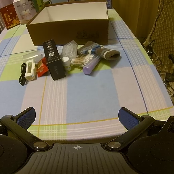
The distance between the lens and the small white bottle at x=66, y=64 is 16.0 inches.
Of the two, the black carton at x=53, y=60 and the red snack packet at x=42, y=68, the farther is the red snack packet.
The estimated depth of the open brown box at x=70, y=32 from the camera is 18.6 inches.
